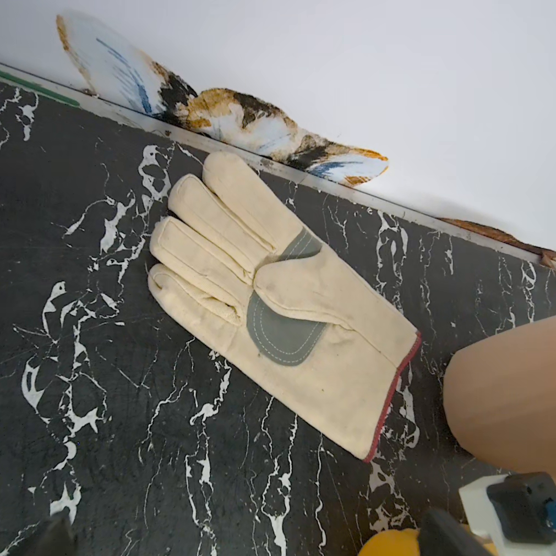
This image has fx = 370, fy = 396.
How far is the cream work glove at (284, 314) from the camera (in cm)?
29.8
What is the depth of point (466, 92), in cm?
28.0
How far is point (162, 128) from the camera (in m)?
0.31
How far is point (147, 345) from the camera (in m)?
0.26
